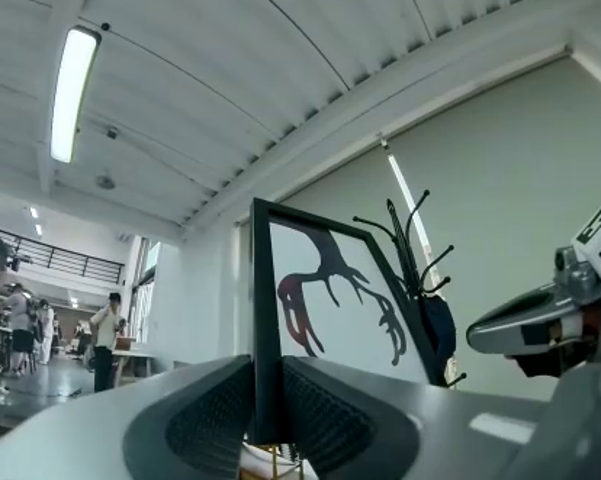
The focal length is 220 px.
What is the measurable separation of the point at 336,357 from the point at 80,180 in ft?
9.87

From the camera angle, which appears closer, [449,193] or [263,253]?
[263,253]

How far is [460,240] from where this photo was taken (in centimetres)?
109.3

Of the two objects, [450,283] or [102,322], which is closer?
[450,283]

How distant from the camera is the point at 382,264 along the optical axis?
0.659 ft

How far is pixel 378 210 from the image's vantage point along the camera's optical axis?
4.753ft

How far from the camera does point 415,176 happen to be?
4.448 feet

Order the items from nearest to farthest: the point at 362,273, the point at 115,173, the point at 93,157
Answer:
the point at 362,273 < the point at 93,157 < the point at 115,173

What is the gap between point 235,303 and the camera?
205.0 centimetres

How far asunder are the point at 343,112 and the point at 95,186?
2689mm

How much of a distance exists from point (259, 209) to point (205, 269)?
7.672ft

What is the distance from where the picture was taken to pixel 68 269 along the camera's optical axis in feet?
10.58

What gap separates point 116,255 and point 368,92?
556.6 centimetres

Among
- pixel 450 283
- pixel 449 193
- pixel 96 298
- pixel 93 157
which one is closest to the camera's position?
pixel 450 283

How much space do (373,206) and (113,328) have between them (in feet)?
11.31

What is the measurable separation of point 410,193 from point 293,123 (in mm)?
1101

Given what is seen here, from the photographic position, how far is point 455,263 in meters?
1.08

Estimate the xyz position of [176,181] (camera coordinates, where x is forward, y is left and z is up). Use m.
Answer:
(2.114, 1.330, 0.655)

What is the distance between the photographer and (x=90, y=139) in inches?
53.31

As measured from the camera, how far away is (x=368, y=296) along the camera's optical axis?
0.521 feet

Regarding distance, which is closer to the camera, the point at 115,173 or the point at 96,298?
the point at 115,173

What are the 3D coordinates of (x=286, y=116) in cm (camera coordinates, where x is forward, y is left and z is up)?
(169.4, 9.3, 102.5)

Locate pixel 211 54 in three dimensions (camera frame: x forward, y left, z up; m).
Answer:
(1.121, 0.537, 1.234)
